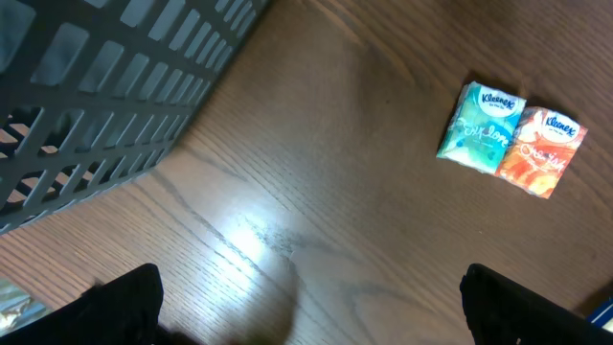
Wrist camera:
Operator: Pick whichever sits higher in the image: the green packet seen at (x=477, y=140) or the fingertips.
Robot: the green packet seen at (x=477, y=140)
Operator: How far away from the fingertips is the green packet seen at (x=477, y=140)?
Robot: 25.3 centimeters
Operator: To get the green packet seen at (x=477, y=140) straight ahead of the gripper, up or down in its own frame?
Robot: down
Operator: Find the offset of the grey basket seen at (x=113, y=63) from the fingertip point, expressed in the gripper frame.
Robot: 9.5 centimeters left, 5.4 centimeters up, 8.8 centimeters forward
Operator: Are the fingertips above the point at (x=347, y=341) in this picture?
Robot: yes
